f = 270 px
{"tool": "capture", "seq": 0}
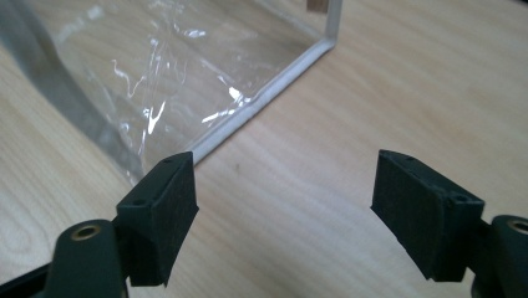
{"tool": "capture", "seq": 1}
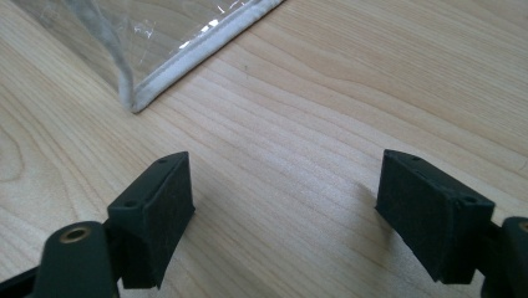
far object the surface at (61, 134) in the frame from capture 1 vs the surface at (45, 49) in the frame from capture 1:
The surface at (45, 49) in the frame from capture 1.
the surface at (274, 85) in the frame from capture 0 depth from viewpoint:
21.3 cm.
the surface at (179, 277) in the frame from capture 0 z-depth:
14.4 cm.
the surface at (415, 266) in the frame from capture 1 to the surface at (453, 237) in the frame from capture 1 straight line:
4.6 cm.
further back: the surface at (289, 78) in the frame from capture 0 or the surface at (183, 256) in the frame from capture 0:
The surface at (289, 78) in the frame from capture 0.
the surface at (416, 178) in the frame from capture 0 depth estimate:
7.5 cm.
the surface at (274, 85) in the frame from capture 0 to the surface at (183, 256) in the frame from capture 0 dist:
13.8 cm.
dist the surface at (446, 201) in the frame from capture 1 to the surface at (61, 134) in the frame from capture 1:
15.3 cm.
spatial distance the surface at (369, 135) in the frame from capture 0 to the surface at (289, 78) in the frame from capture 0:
7.6 cm.
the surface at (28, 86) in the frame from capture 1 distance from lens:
14.1 cm.
